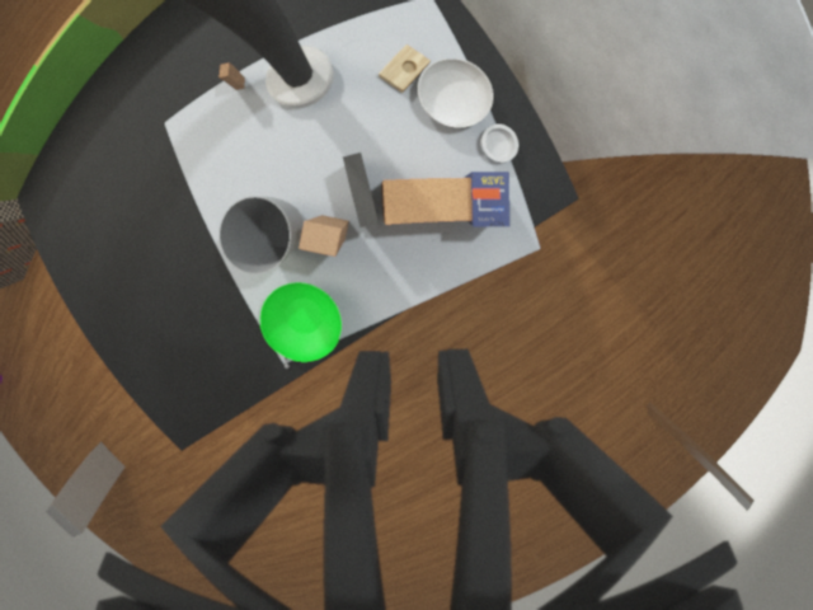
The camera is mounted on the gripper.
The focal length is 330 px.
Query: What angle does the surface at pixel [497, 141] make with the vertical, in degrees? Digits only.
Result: 90
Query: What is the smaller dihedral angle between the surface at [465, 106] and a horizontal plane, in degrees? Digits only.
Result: 0
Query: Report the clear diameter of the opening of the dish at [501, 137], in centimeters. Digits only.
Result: 4
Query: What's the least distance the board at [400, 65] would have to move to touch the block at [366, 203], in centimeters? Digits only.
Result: 11
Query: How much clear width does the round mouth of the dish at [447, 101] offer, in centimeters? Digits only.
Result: 10
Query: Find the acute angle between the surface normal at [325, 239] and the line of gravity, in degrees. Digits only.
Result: 0
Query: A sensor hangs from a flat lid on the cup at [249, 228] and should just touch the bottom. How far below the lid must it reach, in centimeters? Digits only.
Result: 11
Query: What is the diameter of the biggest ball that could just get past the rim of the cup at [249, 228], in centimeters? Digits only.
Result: 8
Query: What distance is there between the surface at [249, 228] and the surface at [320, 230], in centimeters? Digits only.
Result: 14
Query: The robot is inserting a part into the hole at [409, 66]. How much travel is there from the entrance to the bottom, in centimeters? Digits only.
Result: 1
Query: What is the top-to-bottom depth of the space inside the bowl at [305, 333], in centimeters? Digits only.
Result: 3
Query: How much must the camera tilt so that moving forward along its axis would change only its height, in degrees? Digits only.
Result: 20
